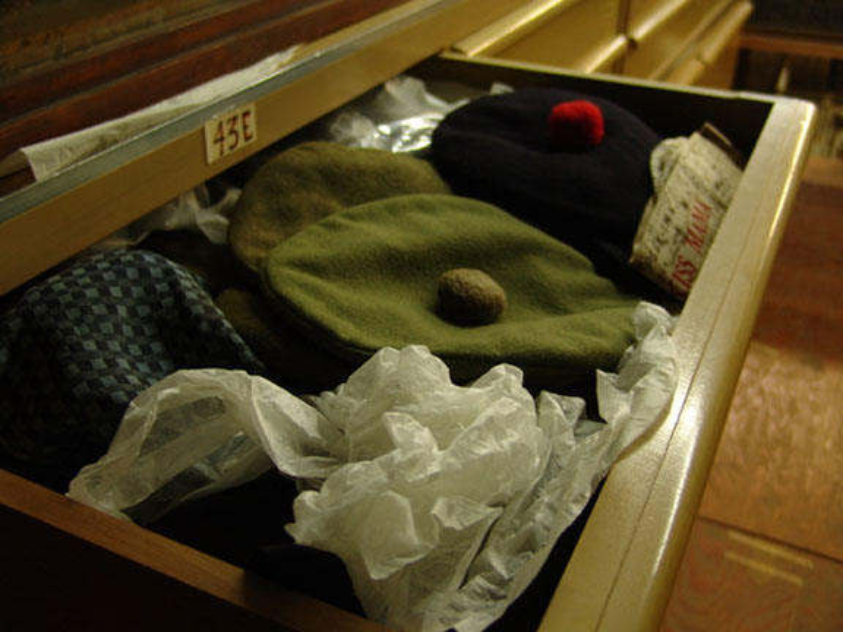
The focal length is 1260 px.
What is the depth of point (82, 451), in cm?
82.9
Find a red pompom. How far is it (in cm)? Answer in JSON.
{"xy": [575, 126], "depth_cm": 111.8}
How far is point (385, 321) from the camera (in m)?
0.892
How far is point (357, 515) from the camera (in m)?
0.716
